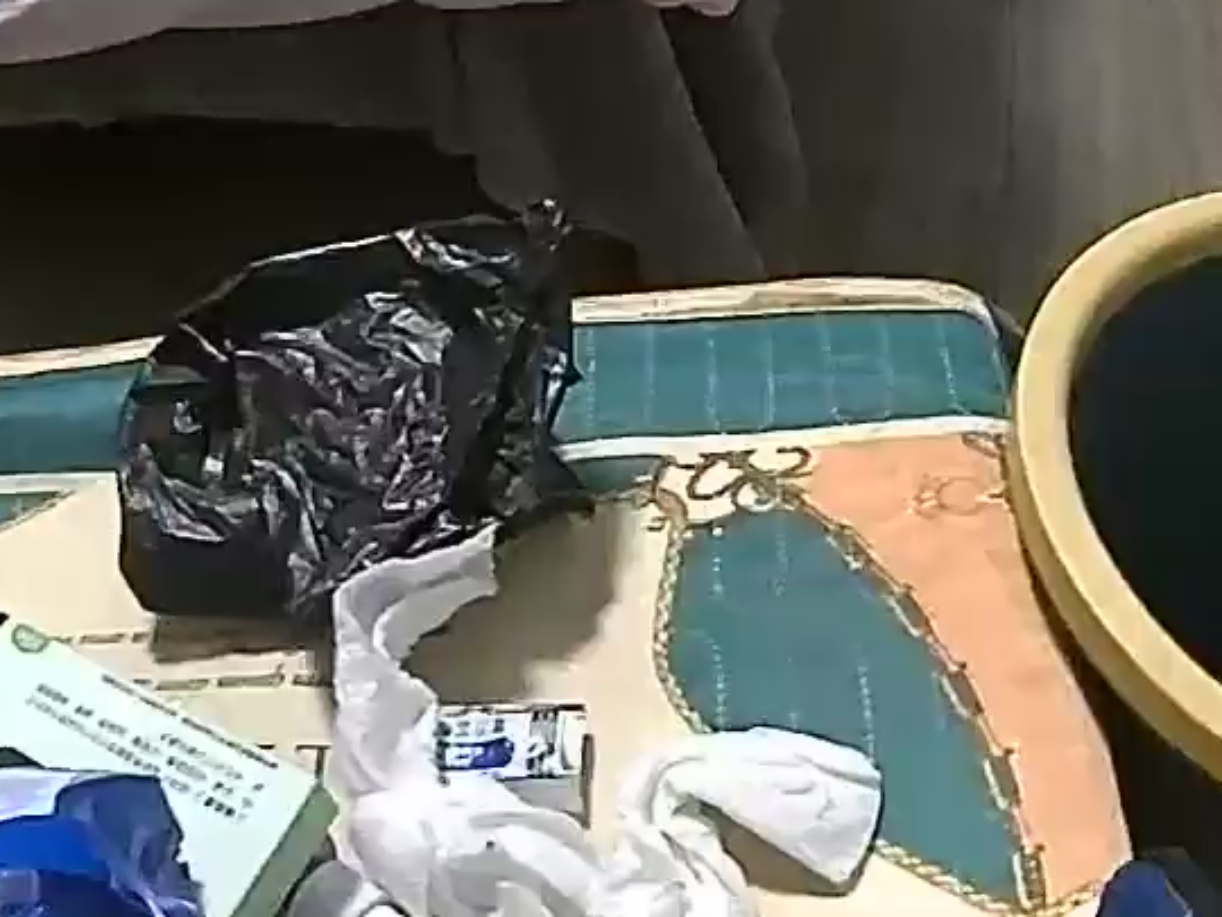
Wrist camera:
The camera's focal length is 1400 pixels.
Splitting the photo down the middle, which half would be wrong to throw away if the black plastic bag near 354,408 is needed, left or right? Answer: left
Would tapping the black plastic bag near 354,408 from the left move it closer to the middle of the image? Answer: yes
